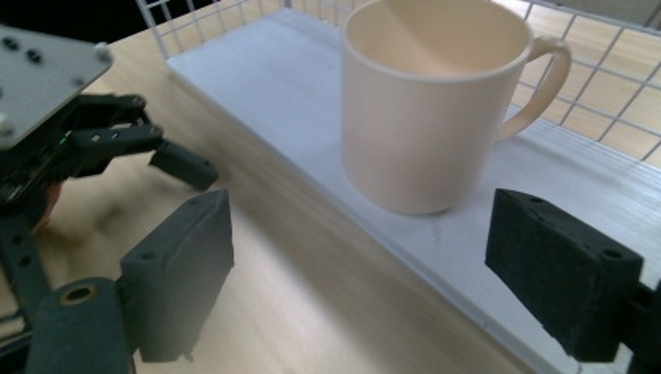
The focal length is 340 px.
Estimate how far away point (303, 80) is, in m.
0.29
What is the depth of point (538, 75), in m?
0.29
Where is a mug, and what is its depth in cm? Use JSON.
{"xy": [424, 100], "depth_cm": 13.6}
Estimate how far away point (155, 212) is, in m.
0.23
